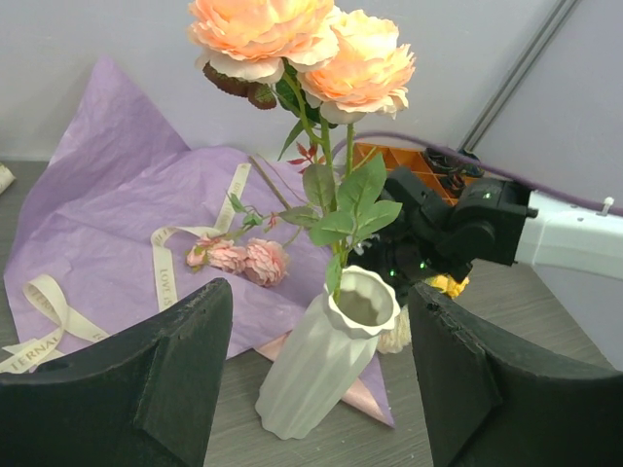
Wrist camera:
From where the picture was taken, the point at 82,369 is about 0.071 metres away.
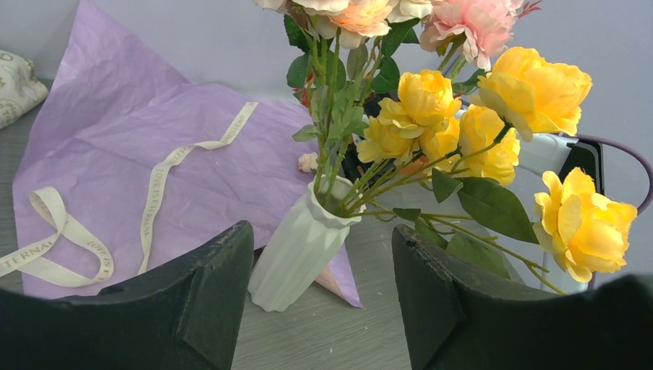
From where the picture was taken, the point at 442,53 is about 0.296 metres away.
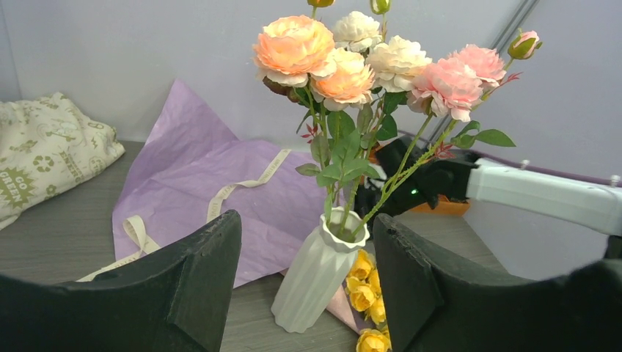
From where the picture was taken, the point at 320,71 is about 0.275 metres away.
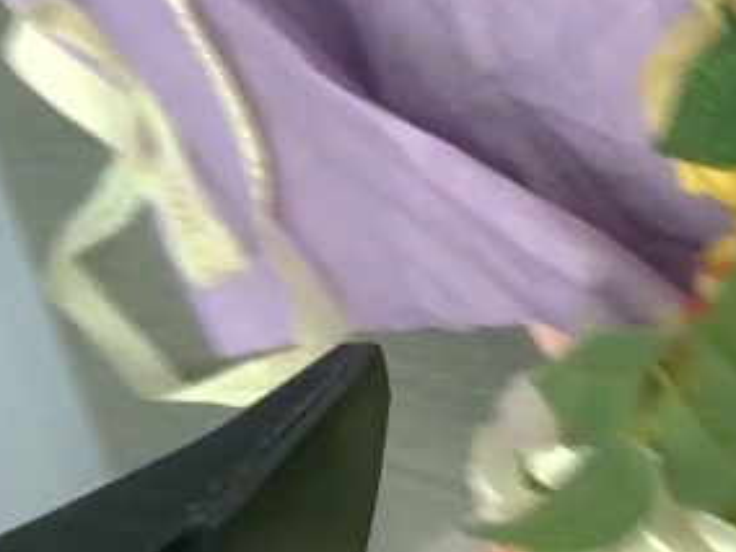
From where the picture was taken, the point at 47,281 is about 0.725 metres away.
